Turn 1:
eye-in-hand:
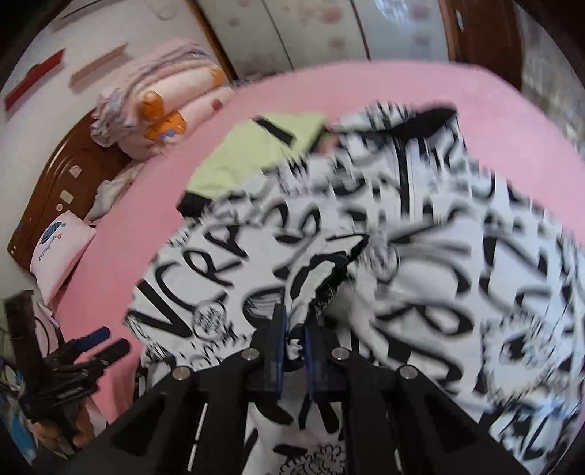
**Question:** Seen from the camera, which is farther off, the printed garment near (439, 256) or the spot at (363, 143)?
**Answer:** The spot at (363, 143)

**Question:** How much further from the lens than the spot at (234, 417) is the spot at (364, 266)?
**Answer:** 183 millimetres

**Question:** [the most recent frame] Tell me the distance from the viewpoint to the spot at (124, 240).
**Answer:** 502 millimetres

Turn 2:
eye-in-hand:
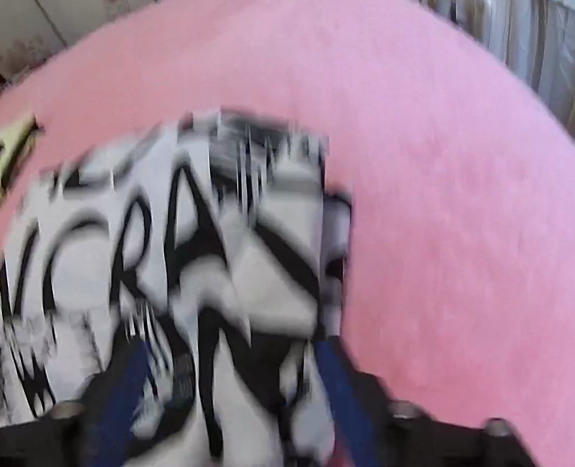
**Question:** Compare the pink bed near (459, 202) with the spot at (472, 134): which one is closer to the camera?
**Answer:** The pink bed near (459, 202)

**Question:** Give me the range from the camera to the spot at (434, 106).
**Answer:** 291 millimetres

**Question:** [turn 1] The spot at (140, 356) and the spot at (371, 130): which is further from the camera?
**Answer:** The spot at (371, 130)

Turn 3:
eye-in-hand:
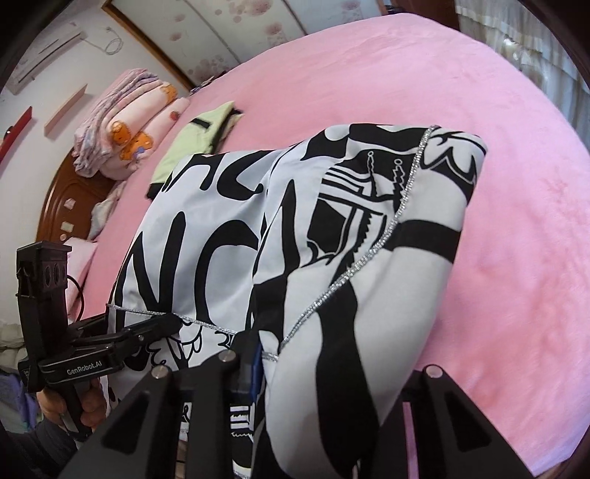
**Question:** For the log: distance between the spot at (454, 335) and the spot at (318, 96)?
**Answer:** 454 millimetres

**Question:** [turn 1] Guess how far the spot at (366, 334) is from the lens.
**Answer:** 192 millimetres

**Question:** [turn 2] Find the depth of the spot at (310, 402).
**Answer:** 140 millimetres

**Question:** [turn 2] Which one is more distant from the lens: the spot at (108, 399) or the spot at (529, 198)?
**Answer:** The spot at (529, 198)

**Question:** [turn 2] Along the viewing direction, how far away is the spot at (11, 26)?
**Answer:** 1416 millimetres

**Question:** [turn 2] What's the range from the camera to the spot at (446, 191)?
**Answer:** 232 millimetres

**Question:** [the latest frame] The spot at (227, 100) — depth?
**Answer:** 698 millimetres

